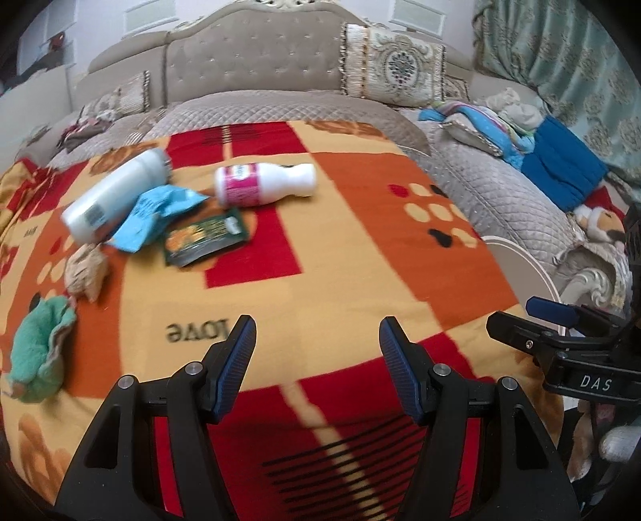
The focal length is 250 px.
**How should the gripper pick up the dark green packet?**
Pinch it gently by an edge

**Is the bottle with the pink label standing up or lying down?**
Lying on its side

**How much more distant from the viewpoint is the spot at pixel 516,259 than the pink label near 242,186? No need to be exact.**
Roughly 0.16 m.

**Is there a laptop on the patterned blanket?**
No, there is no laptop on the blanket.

